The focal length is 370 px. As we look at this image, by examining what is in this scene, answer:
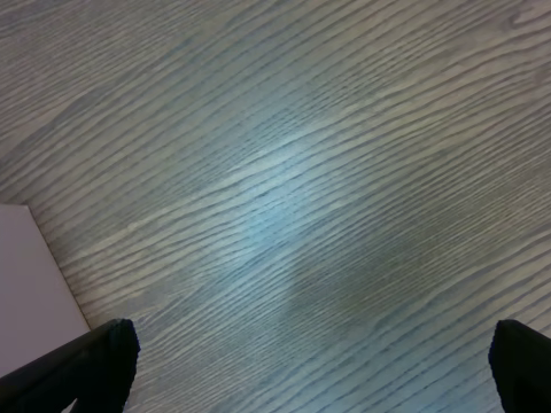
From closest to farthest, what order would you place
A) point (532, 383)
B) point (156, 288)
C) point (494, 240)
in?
point (532, 383) → point (494, 240) → point (156, 288)

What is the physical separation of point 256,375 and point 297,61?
263 millimetres

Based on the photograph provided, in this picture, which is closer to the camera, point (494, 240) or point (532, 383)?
point (532, 383)

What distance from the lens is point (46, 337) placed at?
10.99 inches

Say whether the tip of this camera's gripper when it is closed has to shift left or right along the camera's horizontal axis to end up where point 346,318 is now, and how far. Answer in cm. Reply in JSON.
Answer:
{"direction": "right", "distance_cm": 4.9}

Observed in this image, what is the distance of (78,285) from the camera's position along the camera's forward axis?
1.066 feet

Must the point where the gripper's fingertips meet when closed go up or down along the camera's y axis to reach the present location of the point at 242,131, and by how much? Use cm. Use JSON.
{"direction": "up", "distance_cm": 9.8}

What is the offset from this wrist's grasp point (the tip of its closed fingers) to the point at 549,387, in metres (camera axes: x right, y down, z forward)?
(0.045, 0.001, -0.027)

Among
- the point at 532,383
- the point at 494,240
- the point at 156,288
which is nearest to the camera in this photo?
the point at 532,383

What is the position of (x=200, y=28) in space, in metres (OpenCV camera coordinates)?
(-0.064, -0.154, 0.326)

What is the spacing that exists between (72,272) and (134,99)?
0.510ft

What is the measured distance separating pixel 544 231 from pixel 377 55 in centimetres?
19.9

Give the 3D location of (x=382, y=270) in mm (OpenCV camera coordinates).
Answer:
(87, 52, 296)

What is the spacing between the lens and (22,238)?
308mm

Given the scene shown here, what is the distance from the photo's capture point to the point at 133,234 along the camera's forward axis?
0.322 metres

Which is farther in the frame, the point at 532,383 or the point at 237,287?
the point at 237,287

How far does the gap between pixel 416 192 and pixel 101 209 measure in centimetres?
26.3

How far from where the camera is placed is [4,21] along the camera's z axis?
347mm

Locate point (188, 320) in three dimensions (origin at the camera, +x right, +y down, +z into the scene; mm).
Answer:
(-70, 94, 312)

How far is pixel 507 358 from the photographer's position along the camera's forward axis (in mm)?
82

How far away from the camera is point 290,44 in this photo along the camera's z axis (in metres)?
0.316

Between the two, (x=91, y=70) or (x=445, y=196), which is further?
(x=91, y=70)

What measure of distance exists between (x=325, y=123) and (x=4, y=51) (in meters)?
0.289

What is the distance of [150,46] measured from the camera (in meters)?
0.330

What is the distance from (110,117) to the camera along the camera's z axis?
1.084ft

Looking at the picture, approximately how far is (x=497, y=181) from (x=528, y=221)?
0.041 m

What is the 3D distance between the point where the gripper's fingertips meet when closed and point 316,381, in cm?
23.0
